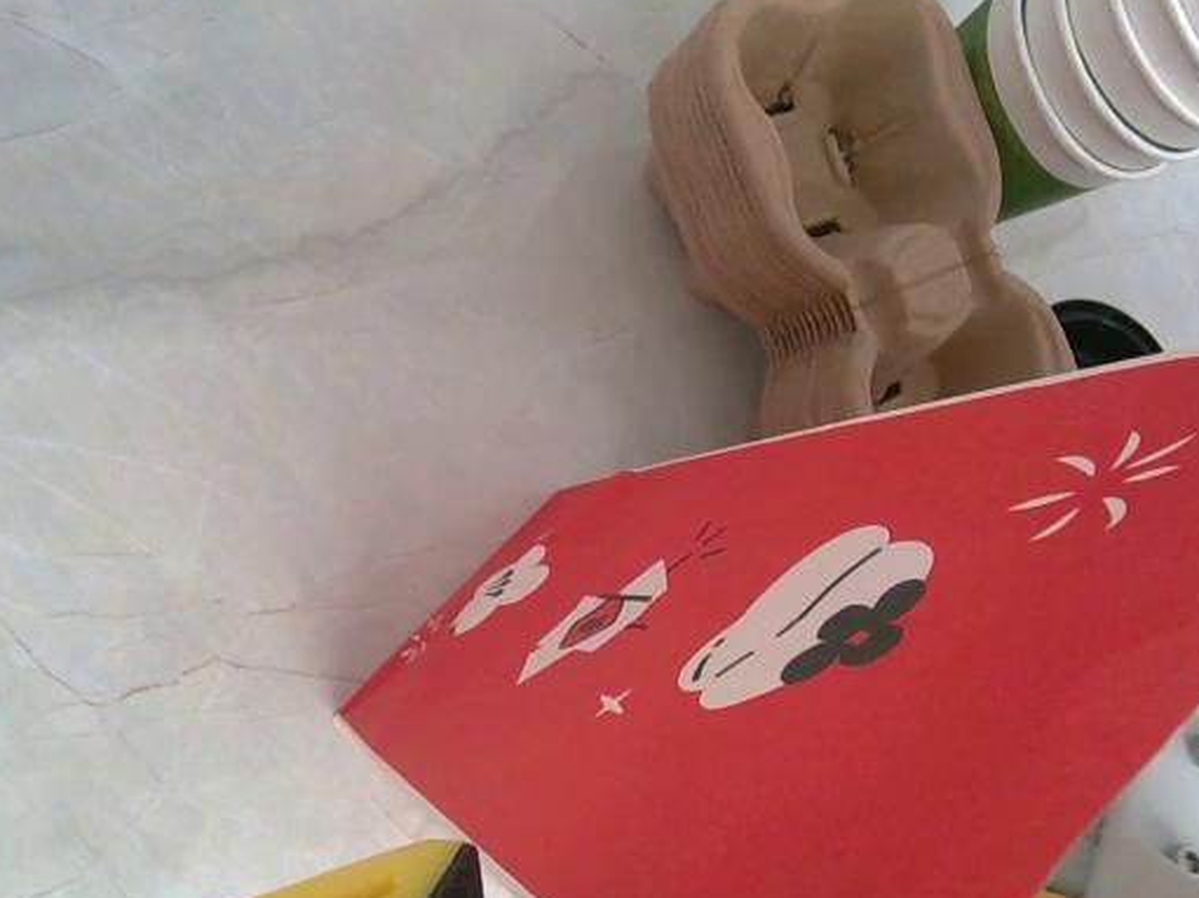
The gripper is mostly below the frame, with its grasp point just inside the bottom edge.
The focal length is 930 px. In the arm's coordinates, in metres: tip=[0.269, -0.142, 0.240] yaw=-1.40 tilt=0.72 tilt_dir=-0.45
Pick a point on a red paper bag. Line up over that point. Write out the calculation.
Red paper bag: pixel (888, 678)
Where the gripper would land: (646, 888)
Offset right in the picture ~ 0.018 m
Offset up in the picture ~ 0.021 m
Picture right, in the arm's axes = (cos(yaw), sin(yaw)) = (cos(-1.40), sin(-1.40)) = (0.170, -0.985)
Picture up, in the arm's axes = (-sin(yaw), cos(yaw)) = (0.985, 0.170)
Move = offset right * picture right + offset up * picture up = 0.018 * (0.170, -0.985) + 0.021 * (0.985, 0.170) = (0.024, -0.014) m
Goal = tip + move = (0.269, -0.142) + (0.024, -0.014) = (0.293, -0.156) m
Length of the move = sqrt(0.024**2 + (-0.014)**2) = 0.028 m
Already lined up (within 0.02 m)? 0.028 >= 0.02, so no
